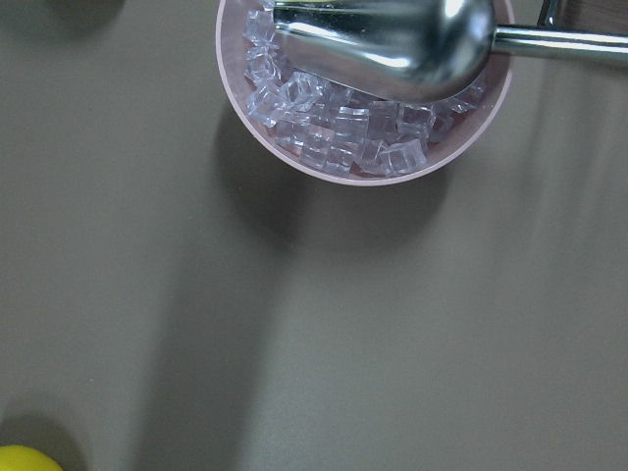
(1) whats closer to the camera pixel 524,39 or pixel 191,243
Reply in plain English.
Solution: Pixel 524,39 is nearer.
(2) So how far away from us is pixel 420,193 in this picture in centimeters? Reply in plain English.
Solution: Its depth is about 39.1 cm.
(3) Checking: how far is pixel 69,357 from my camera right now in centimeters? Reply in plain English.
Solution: Depth: 38.2 cm.
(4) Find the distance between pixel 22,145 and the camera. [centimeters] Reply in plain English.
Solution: I'd say 39.3 cm.
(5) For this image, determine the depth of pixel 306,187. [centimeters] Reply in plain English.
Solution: About 39.1 cm.
